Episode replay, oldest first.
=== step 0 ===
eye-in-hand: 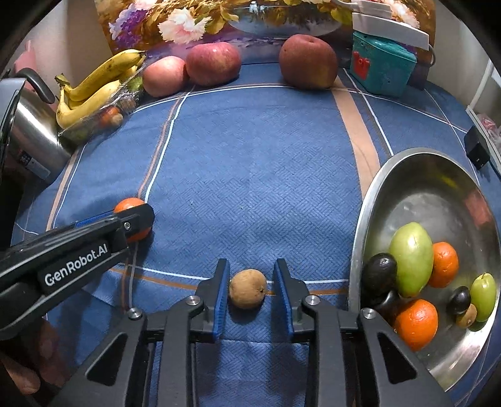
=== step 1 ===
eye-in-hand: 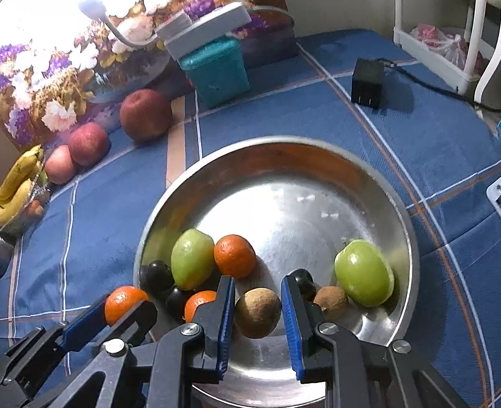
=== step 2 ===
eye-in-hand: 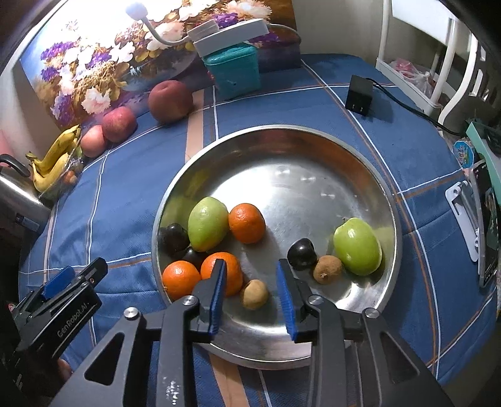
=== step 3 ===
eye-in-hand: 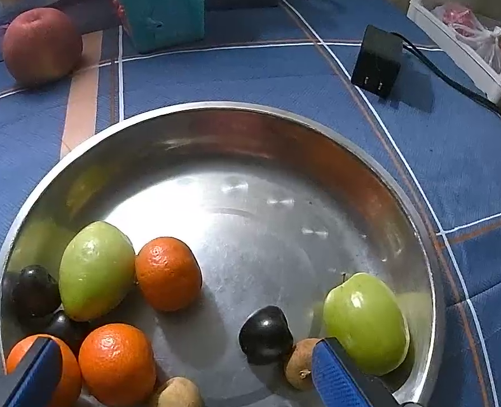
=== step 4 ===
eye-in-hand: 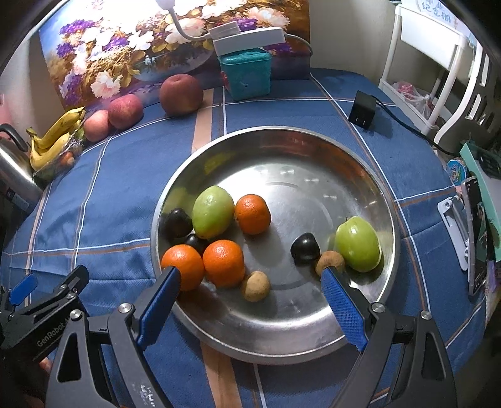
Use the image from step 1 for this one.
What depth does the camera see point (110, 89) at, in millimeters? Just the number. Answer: 338
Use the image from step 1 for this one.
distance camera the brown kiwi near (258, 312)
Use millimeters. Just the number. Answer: 106
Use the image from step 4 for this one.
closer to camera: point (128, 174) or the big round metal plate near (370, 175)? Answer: big round metal plate near (370, 175)
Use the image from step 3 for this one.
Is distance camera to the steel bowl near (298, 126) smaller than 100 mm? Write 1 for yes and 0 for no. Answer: 0
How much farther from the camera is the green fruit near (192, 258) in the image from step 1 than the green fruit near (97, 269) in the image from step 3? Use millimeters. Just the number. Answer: 43
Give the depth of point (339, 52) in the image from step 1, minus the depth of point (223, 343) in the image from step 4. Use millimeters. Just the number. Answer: 227
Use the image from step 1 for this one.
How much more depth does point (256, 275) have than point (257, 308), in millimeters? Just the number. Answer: 96
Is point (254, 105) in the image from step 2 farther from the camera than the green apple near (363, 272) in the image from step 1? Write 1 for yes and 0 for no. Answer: 1
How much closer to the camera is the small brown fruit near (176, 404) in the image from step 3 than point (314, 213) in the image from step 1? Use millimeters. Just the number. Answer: 89
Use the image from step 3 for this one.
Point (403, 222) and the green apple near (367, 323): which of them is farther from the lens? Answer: point (403, 222)
